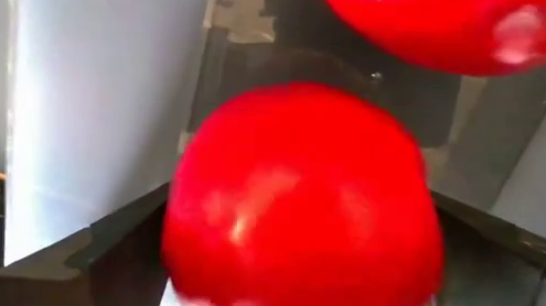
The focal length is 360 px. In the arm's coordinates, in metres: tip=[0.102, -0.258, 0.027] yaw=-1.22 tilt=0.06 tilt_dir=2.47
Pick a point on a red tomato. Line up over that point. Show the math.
Red tomato: pixel (300, 207)
Where the gripper would land: (291, 196)
Gap right in the picture ≈ 0.000 m
Gap up in the picture ≈ 0.019 m (as if seen from straight overhead; perspective puts the point's pixel below the landing spot)
Picture right, in the arm's axes = (cos(yaw), sin(yaw)) = (cos(-1.22), sin(-1.22)) = (0.344, -0.939)
Picture up, in the arm's axes = (-sin(yaw), cos(yaw)) = (0.939, 0.344)
Move = gap right × picture right + gap up × picture up = 0.000 × (0.344, -0.939) + 0.019 × (0.939, 0.344) = (0.018, 0.007) m
Goal = tip + move = (0.102, -0.258) + (0.018, 0.007) = (0.120, -0.251) m
Distance to move = √(0.018² + 0.007²) = 0.019 m
Lined up already (within 0.02 m)? 0.019 < 0.02, so yes
